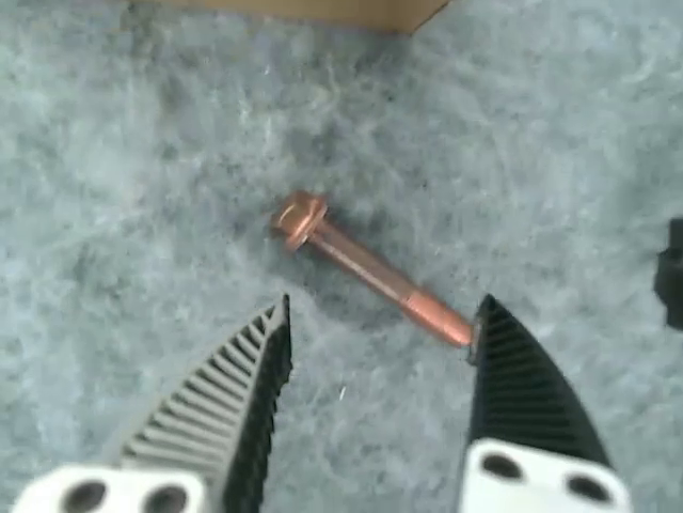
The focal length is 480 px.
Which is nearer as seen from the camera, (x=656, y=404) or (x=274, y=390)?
(x=274, y=390)

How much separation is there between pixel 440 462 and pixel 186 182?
11.2 centimetres

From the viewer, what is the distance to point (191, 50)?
12.8 centimetres

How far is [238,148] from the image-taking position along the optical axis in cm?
13.1

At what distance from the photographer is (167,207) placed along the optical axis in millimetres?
131

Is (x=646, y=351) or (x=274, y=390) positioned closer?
(x=274, y=390)

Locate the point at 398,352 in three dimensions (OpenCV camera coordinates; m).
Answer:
(0.017, 0.027, 0.143)

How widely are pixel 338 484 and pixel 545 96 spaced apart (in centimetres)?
12.9

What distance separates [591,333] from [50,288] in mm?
157

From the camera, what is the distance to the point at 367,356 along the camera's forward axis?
14.2 centimetres

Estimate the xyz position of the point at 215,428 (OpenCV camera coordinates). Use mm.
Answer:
(-22, 29, 85)

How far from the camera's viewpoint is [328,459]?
0.144 meters

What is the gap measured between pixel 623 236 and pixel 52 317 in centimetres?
16.6

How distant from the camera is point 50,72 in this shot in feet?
0.410

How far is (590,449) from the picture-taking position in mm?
79

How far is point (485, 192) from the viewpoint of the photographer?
5.51 inches

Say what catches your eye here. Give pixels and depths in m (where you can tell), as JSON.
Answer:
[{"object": "box", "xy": [320, 10]}, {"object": "copper bolt", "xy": [362, 267], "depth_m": 0.133}]
